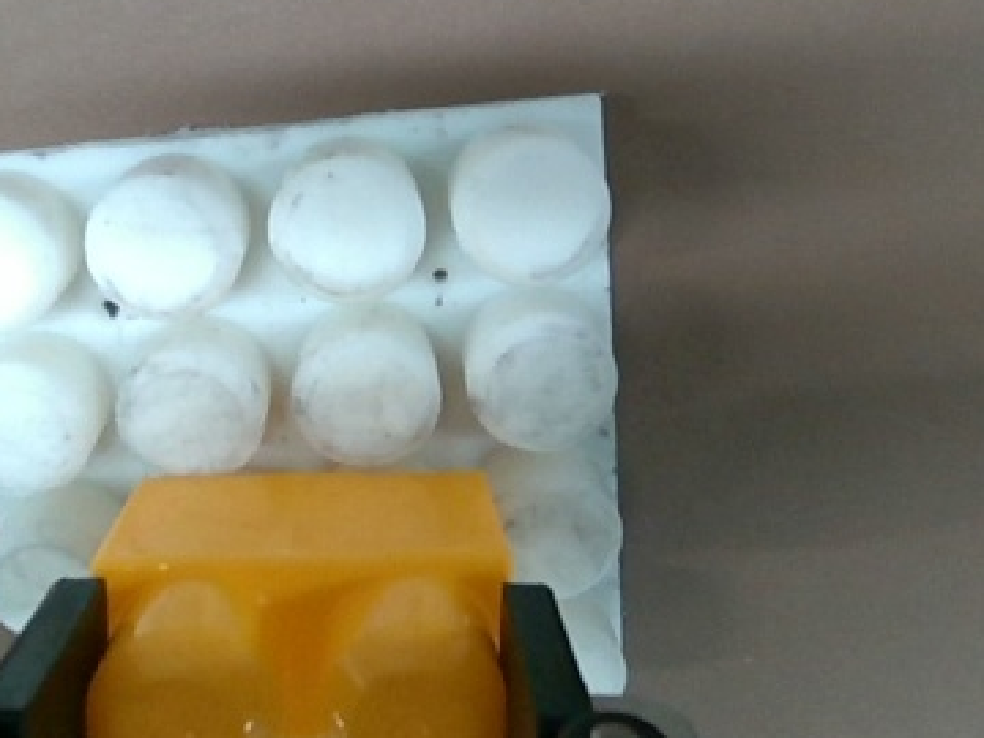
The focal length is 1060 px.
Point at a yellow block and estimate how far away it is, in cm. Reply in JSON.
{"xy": [296, 610], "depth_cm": 14.6}
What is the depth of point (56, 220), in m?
0.188
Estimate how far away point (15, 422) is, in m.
0.192
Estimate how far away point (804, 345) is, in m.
0.212
